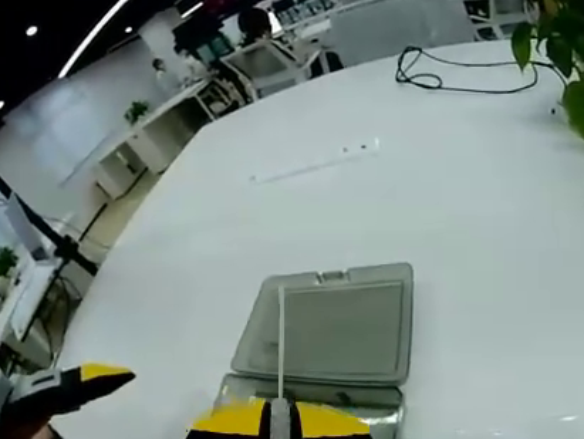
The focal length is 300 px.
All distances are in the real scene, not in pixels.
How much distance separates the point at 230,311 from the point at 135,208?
3.587m

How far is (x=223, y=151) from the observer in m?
0.828

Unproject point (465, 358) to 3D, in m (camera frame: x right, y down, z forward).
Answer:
(0.146, 0.108, 0.199)

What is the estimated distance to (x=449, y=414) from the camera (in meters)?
0.173

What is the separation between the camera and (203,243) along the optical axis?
0.514 metres

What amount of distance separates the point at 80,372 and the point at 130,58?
22.011 ft

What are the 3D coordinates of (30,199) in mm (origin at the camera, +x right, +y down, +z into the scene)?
(-3907, -506, 3277)

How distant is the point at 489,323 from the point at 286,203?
0.345m

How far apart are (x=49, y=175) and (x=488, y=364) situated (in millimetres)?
5259

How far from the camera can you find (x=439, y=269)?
0.898ft

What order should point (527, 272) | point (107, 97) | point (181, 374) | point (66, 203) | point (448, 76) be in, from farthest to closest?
1. point (107, 97)
2. point (66, 203)
3. point (448, 76)
4. point (181, 374)
5. point (527, 272)

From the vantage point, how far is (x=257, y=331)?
0.934 ft

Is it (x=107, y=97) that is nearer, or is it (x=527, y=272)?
(x=527, y=272)

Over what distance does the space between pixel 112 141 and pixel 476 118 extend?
17.945 ft

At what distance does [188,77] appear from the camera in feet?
12.725

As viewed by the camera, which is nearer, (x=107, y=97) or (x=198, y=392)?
(x=198, y=392)

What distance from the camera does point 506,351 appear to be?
0.603 feet

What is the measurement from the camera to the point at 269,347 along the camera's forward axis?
10.49 inches

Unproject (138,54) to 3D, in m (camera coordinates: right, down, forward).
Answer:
(-3.121, -3.647, 5.089)

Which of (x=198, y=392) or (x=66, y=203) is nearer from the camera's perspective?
(x=198, y=392)

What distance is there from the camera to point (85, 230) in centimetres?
401.6

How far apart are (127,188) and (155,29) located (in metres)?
3.253

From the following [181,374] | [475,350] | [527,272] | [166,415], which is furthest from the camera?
[181,374]
